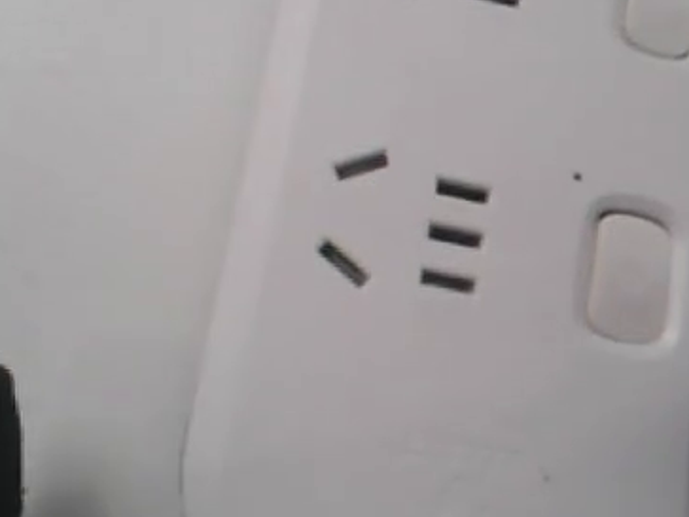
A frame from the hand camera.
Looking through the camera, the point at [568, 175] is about 13 cm away.
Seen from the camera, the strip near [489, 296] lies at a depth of 13 cm.
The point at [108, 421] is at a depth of 14 cm.
